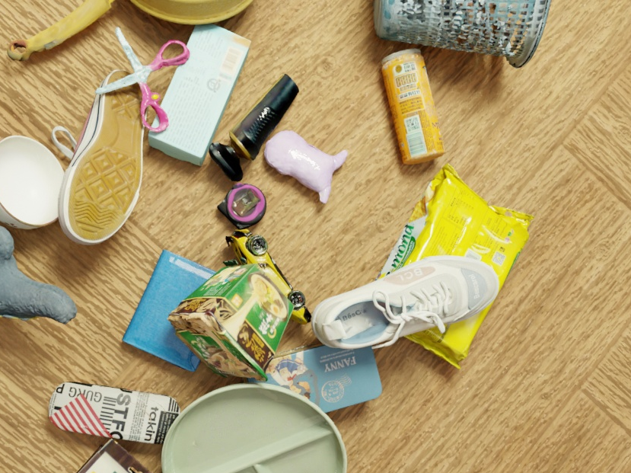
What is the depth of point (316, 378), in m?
0.881
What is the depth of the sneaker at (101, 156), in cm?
86.9
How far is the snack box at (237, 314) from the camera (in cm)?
84.7
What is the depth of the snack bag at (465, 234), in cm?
94.3
